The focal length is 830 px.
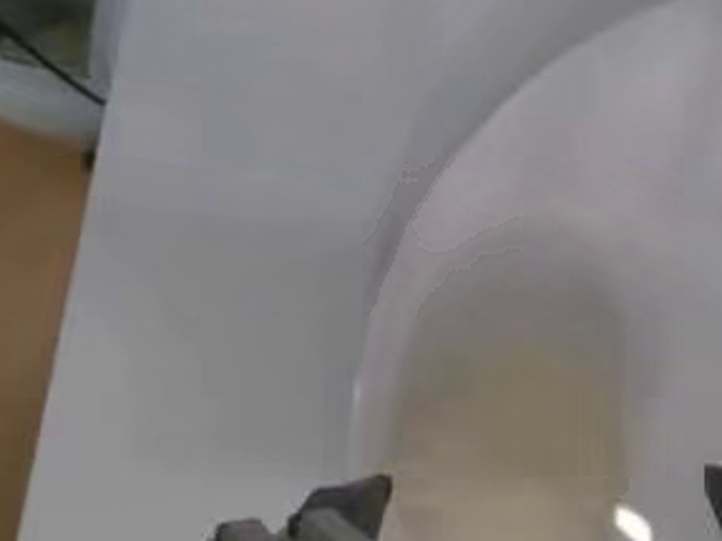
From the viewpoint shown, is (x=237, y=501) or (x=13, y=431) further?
(x=13, y=431)

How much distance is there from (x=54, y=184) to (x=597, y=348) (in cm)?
99.3

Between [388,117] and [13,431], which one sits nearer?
[388,117]

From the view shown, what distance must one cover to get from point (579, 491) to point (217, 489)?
133mm

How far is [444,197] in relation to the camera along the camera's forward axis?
0.282 m

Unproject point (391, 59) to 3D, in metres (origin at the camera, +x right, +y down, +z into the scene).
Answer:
(0.012, -0.078, 0.314)

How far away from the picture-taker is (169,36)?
0.331m

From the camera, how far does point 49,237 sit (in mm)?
1155

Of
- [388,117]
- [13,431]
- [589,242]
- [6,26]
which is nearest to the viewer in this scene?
[589,242]

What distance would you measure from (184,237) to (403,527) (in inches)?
5.24

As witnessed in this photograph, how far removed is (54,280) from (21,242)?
0.209 feet

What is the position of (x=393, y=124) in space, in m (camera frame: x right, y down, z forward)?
(0.013, -0.054, 0.312)

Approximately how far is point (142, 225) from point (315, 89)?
3.21 inches

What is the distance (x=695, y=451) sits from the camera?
0.912 ft

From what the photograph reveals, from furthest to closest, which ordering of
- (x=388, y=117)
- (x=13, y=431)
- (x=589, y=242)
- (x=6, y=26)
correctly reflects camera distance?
(x=13, y=431) > (x=6, y=26) > (x=388, y=117) > (x=589, y=242)

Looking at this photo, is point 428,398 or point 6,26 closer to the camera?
point 428,398

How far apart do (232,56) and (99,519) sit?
0.178m

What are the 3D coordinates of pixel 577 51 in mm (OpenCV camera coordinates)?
(72, -73, 273)

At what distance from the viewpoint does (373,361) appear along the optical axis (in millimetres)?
286

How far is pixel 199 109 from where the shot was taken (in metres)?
0.327

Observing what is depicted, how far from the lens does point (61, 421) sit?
0.332 meters

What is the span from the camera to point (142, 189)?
0.330 metres

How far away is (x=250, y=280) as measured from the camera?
1.050ft
